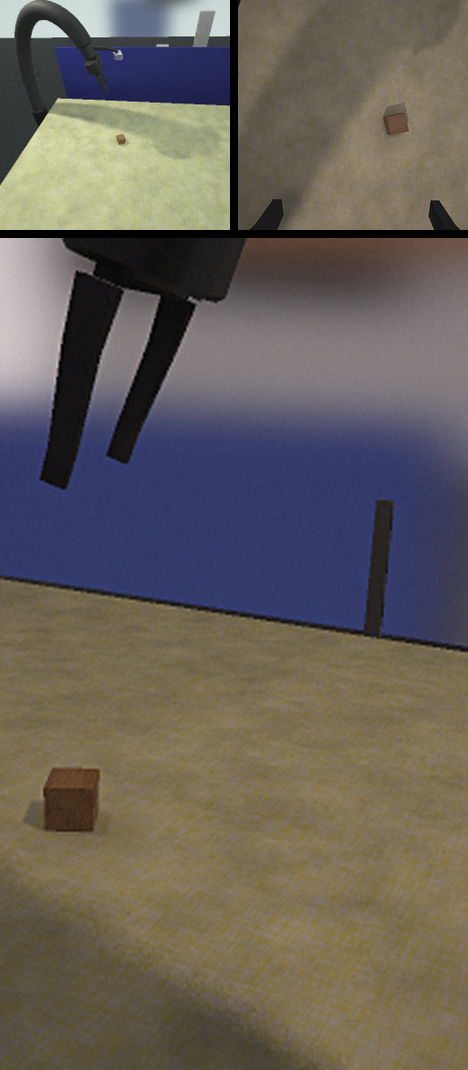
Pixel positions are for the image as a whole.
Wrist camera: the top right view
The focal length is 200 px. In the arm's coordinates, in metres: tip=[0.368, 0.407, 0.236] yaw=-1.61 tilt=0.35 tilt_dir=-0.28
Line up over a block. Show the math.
Block: pixel (395, 124)
Spot straight below the gripper: (345, 145)
Error right in the image ≈ 0.090 m
Error up in the image ≈ 0.045 m
Image right, in the arm's axes = (cos(yaw), sin(yaw)) = (cos(-1.61), sin(-1.61)) = (-0.039, -0.999)
Image up, in the arm's axes = (-sin(yaw), cos(yaw)) = (0.999, -0.039)
Move = error right × image right + error up × image up = 0.090 × (-0.039, -0.999) + 0.045 × (0.999, -0.039) = (0.041, -0.092) m
Goal = tip + move = (0.368, 0.407) + (0.041, -0.092) = (0.409, 0.315) m
Distance to move = √(0.041² + (-0.092)²) = 0.101 m
Lined up already (within 0.02 m)? 0.101 ≥ 0.02, so no
